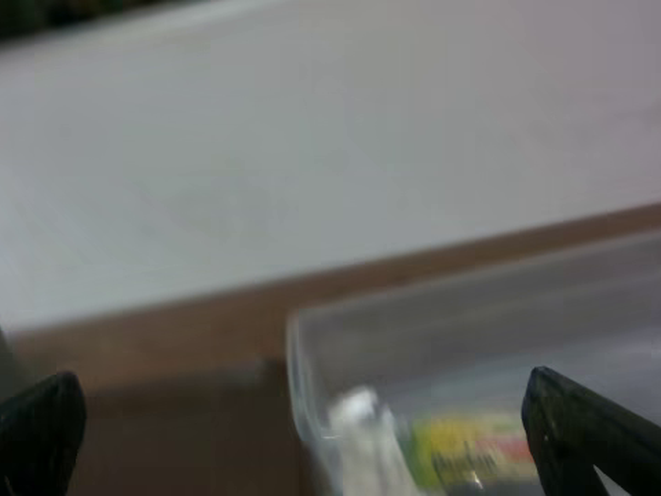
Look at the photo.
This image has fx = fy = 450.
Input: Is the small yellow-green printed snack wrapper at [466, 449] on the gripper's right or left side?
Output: right
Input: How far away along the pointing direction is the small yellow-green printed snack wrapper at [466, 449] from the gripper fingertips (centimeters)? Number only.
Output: 14.0
